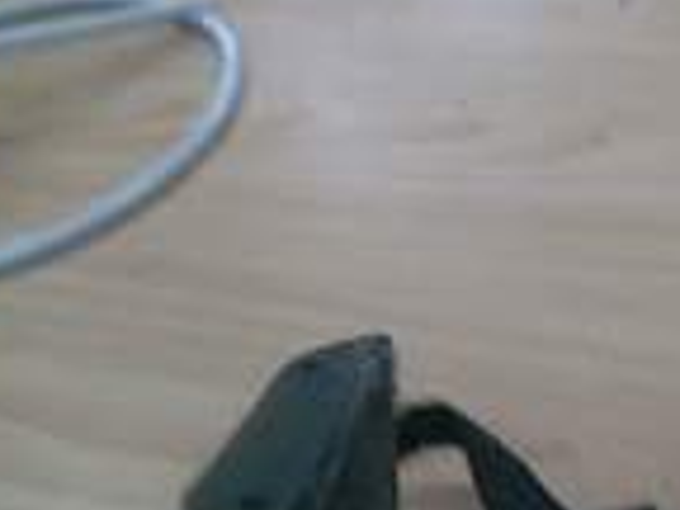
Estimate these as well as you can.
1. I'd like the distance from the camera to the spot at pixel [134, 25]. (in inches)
13 in
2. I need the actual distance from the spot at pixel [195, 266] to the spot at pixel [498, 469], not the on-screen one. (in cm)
11 cm
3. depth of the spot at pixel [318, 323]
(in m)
0.23 m
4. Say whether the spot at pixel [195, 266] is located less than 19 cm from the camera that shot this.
no
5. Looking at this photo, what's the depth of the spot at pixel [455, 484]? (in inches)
7 in
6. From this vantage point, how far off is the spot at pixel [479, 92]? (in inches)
11 in
